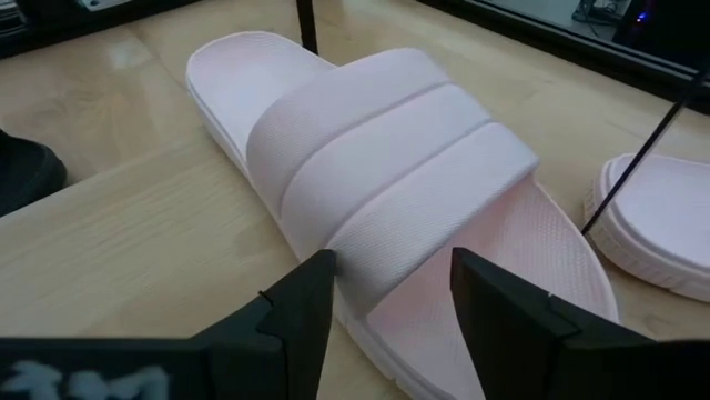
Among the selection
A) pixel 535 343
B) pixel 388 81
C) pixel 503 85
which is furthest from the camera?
pixel 503 85

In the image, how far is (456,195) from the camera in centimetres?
11.4

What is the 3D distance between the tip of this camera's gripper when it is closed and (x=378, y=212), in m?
0.016

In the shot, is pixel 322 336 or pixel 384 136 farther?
pixel 384 136

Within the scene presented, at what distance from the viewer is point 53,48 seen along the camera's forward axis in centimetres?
40.7

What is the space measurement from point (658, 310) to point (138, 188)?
28.0 cm

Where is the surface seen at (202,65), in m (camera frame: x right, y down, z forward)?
(-0.092, -0.082, 0.214)

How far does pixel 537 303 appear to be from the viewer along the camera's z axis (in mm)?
70

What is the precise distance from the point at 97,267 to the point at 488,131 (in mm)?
179

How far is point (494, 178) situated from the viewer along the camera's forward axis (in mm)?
120

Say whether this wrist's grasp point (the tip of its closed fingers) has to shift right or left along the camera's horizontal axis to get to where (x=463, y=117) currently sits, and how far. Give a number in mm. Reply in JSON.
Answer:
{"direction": "right", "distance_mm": 29}

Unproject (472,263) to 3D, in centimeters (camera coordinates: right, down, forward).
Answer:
(3.0, 1.6, 9.2)

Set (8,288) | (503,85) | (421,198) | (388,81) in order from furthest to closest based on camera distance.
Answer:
(503,85)
(8,288)
(388,81)
(421,198)

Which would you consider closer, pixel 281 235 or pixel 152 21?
pixel 281 235

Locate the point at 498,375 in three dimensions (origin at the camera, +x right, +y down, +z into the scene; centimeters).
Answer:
(3.1, 3.7, 7.7)

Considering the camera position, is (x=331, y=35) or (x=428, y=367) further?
(x=331, y=35)

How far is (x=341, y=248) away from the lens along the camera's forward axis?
4.42 inches

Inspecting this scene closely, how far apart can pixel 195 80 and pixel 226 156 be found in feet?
0.156

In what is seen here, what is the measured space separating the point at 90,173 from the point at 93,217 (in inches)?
4.36

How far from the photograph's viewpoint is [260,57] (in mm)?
219

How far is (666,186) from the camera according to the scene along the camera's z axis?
19.5cm

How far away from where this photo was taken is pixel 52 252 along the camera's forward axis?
171 mm

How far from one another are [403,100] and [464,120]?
0.078 ft

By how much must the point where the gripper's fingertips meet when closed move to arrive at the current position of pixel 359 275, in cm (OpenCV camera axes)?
(-0.9, 0.4, 0.0)

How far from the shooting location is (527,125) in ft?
0.923

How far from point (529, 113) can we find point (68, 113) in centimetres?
40.3

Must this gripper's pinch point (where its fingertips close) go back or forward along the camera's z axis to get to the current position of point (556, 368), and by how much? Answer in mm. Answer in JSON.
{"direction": "back", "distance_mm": 51}
